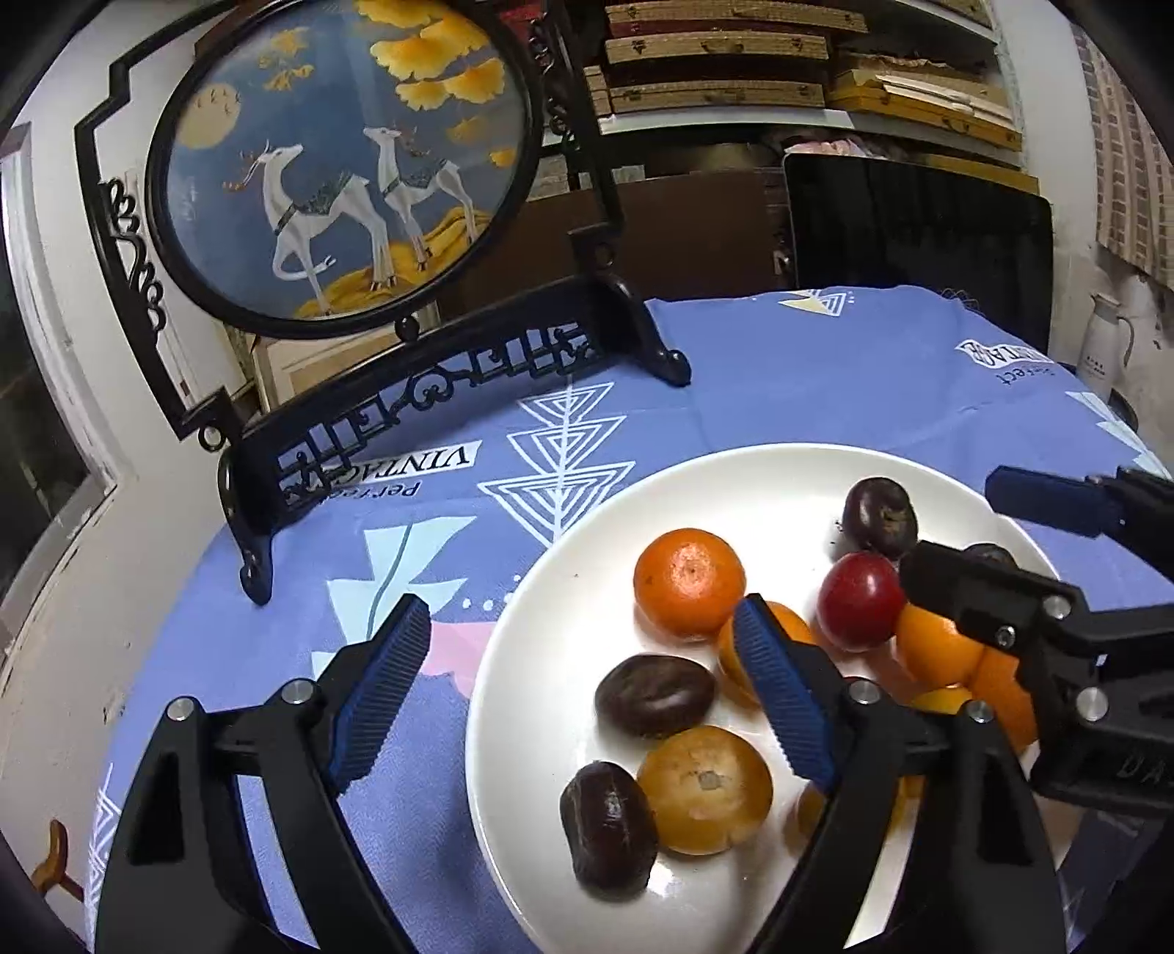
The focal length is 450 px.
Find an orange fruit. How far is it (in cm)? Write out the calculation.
Location: (687, 581)
Edges: (653, 624), (722, 540)
Size in the image = sqrt((722 - 653)^2 + (624 - 540)^2) = 109 px
Real size: about 4.2 cm
Distance = focal length * real size / size in the image = 450 * 4.2 / 109 = 17.3 cm
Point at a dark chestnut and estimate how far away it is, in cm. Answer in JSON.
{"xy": [609, 823], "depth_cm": 9.5}
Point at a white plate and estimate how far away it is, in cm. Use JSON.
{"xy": [569, 624], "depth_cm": 18.0}
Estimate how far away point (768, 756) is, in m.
0.13
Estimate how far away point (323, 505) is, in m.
0.33
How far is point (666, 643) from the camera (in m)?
0.18
